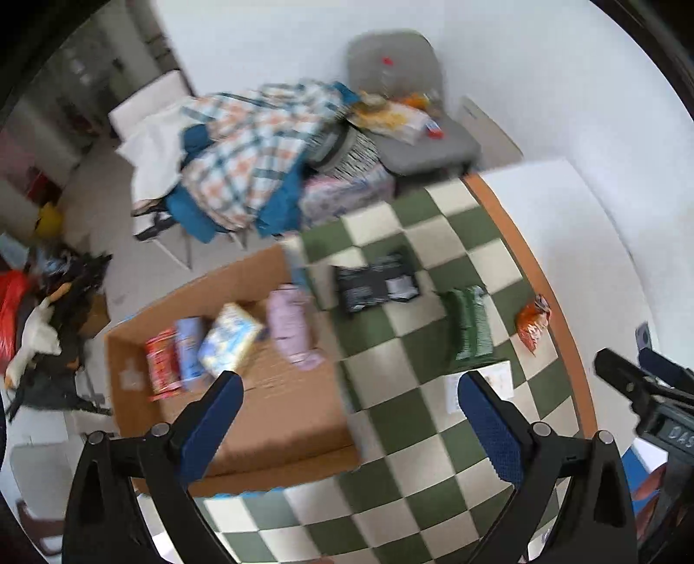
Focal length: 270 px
does the pale blue-yellow pack seen at (230, 343) sit further than 50 cm away from the lens
Reply YES or NO.
Answer:
NO
does the cardboard box seen at (278, 417) sit further than 20 cm away from the lens
Reply YES or NO.
Answer:
YES
does the green packet seen at (469, 326) sit further than 10 cm away from the lens
Reply YES or NO.
Answer:
YES
does the lilac pack seen at (292, 328) sit further than 53 cm away from the lens
Reply YES or NO.
Answer:
NO
